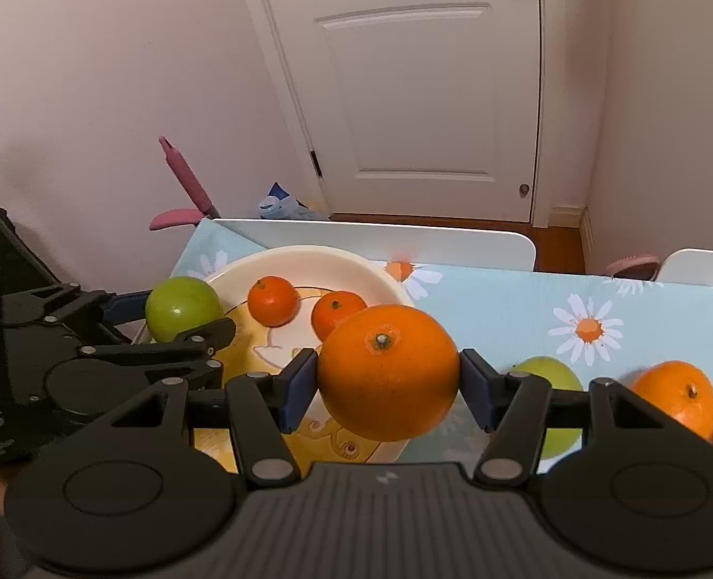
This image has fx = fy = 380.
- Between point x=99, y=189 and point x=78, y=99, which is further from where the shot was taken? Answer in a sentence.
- Point x=99, y=189 is the more distant one.
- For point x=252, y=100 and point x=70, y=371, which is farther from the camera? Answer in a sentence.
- Point x=252, y=100 is further away.
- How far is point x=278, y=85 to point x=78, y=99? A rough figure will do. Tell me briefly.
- Looks like 28 inches.
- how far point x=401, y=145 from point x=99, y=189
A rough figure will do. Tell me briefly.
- Somewhere around 36 inches.
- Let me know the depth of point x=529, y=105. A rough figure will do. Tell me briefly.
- About 37 inches.
